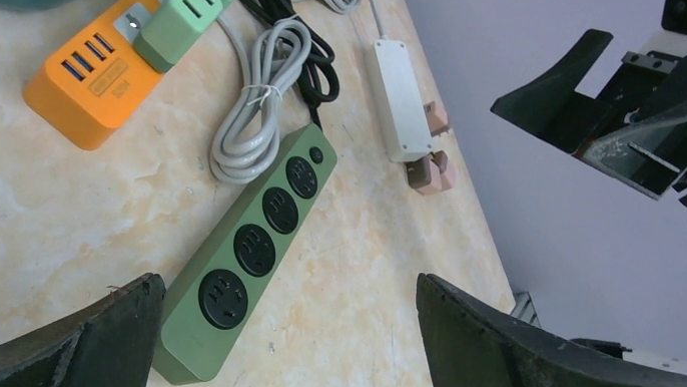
- Which is closest to the gripper fingers — the white power strip at (407,134) or the green power strip at (214,292)?
- closer: the green power strip
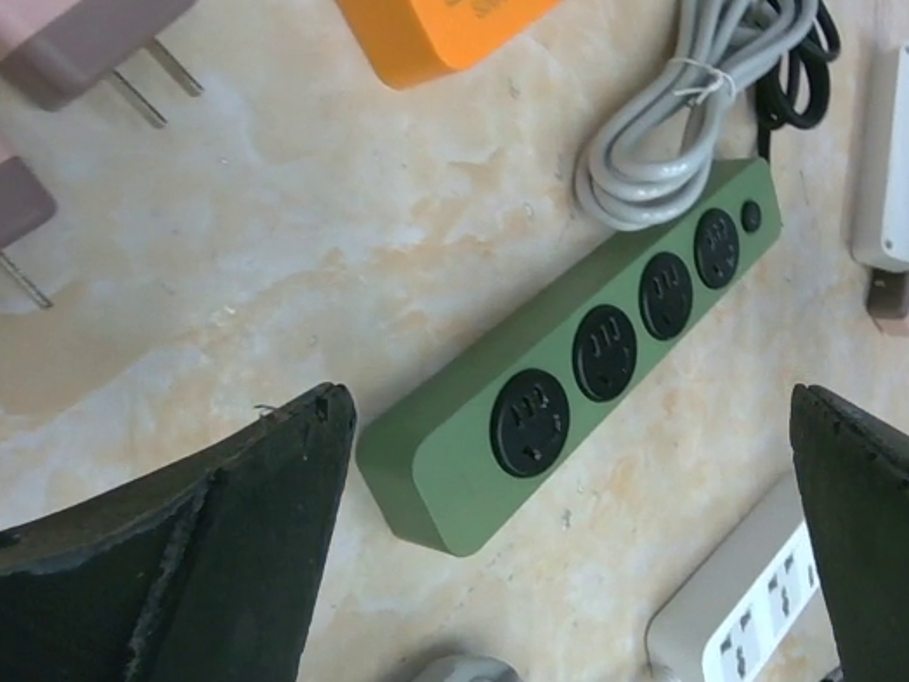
- Which is closest to the gripper fingers — the white power strip at (717,630) or the green power strip at (467,445)?
- closer: the green power strip
